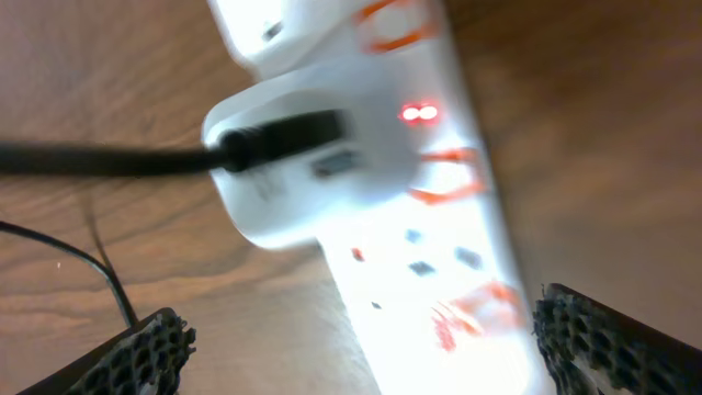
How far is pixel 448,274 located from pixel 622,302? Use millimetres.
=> 77 mm.
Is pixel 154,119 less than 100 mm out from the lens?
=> No.
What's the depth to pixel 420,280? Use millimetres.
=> 135 mm.
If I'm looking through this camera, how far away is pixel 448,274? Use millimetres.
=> 132 mm.
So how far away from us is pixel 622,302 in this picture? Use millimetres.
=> 143 mm.
